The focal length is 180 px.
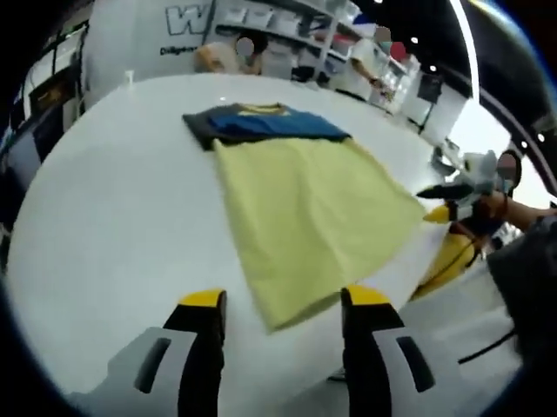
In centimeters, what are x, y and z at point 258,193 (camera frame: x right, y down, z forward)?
(-2.7, -1.7, 20.3)

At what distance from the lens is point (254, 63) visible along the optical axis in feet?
4.086

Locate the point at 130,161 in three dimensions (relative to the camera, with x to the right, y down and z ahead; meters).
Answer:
(-0.217, -0.068, 0.191)

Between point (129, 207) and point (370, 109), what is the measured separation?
1.485m

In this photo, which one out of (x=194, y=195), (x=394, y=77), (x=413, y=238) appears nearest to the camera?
(x=194, y=195)

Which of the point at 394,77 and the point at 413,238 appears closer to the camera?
the point at 413,238

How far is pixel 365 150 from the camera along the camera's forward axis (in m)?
0.371

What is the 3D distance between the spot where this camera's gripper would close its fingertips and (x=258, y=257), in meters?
0.036

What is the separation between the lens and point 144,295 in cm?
10.2

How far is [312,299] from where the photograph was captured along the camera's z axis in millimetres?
139

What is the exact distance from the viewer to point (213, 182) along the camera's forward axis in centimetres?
20.3

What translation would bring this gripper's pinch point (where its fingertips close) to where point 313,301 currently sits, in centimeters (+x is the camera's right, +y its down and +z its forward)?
(2.9, 2.6, 1.3)

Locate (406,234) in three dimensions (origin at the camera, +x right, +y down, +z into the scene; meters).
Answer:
(0.187, 0.038, 0.233)

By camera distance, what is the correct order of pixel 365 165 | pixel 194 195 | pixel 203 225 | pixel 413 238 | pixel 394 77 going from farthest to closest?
1. pixel 394 77
2. pixel 365 165
3. pixel 413 238
4. pixel 194 195
5. pixel 203 225

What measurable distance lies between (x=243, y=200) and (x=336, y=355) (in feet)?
0.565

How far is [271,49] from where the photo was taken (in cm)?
195.3

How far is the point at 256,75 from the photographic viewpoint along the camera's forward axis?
1.341 meters

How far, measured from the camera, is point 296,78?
2.020 metres

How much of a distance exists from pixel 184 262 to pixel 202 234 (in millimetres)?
33

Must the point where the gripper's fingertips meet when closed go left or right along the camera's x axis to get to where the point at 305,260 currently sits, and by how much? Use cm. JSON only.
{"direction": "right", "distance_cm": 2.4}

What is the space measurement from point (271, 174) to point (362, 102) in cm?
158.3

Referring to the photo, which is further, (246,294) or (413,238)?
(413,238)

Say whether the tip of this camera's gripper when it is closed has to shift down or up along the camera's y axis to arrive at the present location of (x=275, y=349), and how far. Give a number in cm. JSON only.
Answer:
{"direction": "down", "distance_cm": 5.2}

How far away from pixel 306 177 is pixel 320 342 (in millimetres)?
200

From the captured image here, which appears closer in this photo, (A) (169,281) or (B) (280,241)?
(A) (169,281)

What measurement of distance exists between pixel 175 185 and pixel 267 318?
0.552 ft

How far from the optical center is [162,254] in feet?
0.429
